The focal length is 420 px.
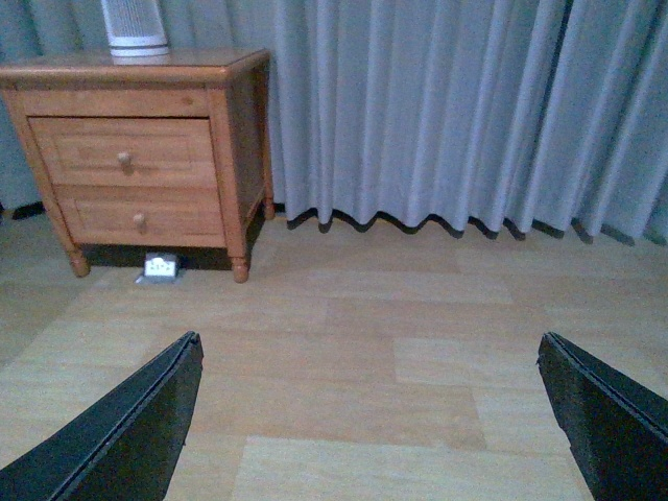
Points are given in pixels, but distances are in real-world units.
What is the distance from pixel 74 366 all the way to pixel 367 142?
878 millimetres

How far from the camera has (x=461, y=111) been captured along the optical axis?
1.124 meters

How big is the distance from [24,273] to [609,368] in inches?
52.48

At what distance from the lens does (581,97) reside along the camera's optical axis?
1075 mm

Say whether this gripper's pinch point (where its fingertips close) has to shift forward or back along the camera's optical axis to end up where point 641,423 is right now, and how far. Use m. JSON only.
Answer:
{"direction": "back", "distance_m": 0.029}

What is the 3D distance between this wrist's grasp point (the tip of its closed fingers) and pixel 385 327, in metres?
0.835

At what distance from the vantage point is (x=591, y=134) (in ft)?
3.550

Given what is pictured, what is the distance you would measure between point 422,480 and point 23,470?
66.5 cm

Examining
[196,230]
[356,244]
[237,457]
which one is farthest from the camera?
[356,244]

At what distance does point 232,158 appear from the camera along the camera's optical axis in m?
0.868

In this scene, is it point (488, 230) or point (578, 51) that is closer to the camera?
point (578, 51)

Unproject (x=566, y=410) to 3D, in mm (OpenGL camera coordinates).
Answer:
(50, -34, -90)

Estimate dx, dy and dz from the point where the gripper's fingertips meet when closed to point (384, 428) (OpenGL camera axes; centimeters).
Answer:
(7.7, -27.0, -59.9)

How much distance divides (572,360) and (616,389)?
11mm

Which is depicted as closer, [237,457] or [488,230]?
[237,457]

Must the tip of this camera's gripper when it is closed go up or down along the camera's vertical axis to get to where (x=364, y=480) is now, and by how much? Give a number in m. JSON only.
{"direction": "down", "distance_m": 0.317}

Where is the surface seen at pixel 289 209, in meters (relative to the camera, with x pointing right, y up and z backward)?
(-0.136, 0.141, -1.268)

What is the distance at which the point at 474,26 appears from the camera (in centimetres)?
101.8

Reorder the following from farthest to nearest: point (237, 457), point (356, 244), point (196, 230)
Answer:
point (356, 244) → point (196, 230) → point (237, 457)

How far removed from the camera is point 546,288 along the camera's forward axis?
3.393 feet

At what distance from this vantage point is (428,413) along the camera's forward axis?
72.5 cm

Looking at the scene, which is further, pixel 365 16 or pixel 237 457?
pixel 365 16

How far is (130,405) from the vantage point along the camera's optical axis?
74mm

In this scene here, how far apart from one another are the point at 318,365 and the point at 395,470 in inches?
9.85

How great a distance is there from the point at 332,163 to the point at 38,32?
83.2 centimetres

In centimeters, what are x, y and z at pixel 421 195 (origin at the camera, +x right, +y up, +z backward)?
(25.7, 17.7, -123.5)

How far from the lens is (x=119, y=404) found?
74mm
